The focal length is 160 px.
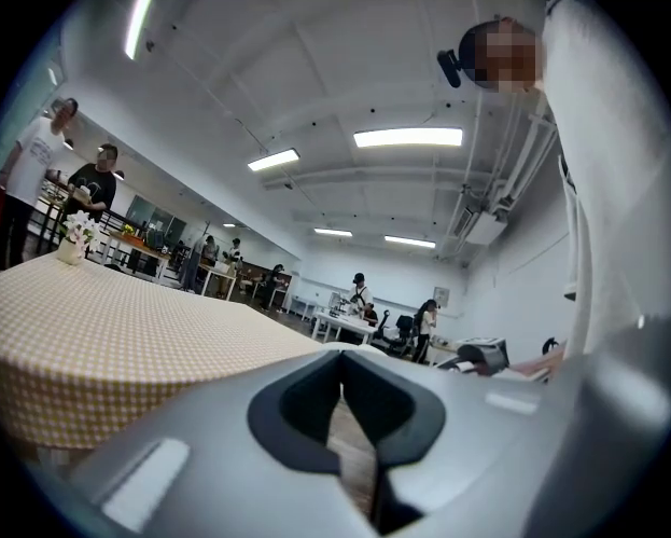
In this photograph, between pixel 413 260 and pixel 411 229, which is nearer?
pixel 411 229

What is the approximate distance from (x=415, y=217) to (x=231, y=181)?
456.8 cm

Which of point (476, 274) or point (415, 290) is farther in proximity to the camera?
point (415, 290)

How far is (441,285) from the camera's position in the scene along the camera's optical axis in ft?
14.175

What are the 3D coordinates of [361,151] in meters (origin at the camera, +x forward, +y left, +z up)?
(2.510, -0.458, 2.096)

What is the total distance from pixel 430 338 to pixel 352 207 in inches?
138.89

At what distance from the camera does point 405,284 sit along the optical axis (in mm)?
4657

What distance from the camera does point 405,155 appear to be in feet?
7.503

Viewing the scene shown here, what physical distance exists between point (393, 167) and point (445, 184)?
96.7 cm

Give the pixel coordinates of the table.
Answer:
(117, 329)

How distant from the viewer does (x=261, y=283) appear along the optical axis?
17.428 feet

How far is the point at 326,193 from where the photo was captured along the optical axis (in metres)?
3.867

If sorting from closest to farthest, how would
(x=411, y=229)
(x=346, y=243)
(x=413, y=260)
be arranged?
1. (x=411, y=229)
2. (x=413, y=260)
3. (x=346, y=243)

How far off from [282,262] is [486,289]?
586.6 centimetres

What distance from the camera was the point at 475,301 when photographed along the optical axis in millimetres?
3218

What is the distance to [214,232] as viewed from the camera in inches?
207.74

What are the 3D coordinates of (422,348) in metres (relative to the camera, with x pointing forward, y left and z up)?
(2.631, -1.621, -1.485)

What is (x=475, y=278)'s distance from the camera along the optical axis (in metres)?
3.532
